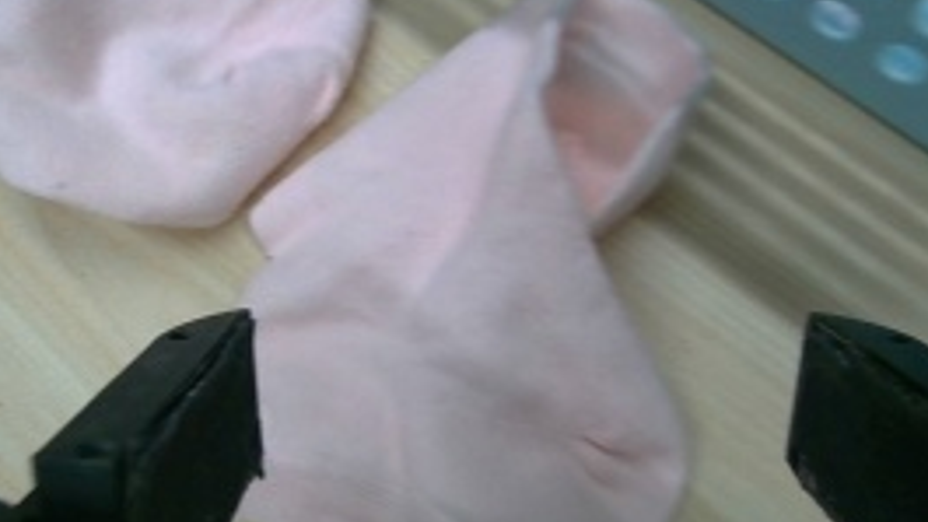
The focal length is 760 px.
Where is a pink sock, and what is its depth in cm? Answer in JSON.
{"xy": [478, 439], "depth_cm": 16.1}
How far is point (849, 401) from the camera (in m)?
0.085
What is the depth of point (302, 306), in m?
0.171
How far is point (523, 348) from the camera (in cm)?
16.4
